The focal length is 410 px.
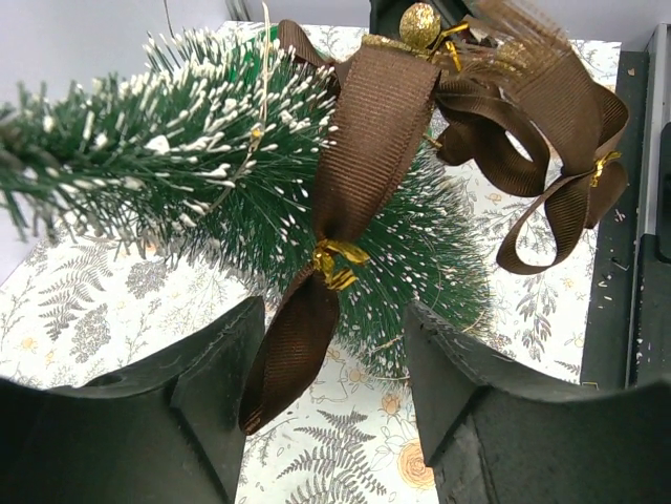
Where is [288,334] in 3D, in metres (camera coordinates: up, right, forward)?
(-0.021, -0.013, 0.109)

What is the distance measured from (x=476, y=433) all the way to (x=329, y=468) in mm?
335

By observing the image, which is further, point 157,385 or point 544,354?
point 544,354

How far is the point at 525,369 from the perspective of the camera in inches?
3.36

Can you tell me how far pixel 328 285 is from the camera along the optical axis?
10.6 centimetres

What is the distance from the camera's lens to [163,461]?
0.066 metres

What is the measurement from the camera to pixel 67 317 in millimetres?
507

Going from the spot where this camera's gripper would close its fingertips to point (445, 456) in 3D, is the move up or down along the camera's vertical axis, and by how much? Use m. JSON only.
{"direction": "down", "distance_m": 0.028}

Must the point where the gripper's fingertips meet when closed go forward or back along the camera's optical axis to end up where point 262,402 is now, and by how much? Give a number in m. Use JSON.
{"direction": "back", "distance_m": 0.039}

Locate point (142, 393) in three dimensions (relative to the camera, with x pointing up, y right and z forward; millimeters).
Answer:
(-21, -30, 63)

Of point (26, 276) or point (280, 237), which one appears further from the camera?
point (26, 276)

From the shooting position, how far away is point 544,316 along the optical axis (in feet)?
1.327

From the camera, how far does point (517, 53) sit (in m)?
0.112

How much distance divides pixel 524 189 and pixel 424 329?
61mm

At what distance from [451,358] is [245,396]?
59mm

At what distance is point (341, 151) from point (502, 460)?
0.067m

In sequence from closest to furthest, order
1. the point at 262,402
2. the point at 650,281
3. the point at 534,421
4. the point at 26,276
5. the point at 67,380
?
the point at 534,421 < the point at 262,402 < the point at 650,281 < the point at 67,380 < the point at 26,276

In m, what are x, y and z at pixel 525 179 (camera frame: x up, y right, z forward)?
(0.026, 0.063, 0.136)

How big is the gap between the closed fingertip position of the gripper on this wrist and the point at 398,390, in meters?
0.274

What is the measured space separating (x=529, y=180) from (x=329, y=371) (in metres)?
0.321

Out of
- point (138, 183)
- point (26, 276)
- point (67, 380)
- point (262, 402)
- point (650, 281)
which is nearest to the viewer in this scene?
point (138, 183)

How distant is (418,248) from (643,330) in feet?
1.166

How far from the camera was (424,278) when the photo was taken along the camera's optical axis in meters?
0.159

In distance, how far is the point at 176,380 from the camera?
2.93 inches

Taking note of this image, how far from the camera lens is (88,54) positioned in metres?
0.589

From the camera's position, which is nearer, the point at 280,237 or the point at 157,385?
the point at 157,385

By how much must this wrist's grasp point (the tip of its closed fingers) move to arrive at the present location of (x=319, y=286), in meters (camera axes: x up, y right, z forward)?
(0.011, -0.003, -0.043)
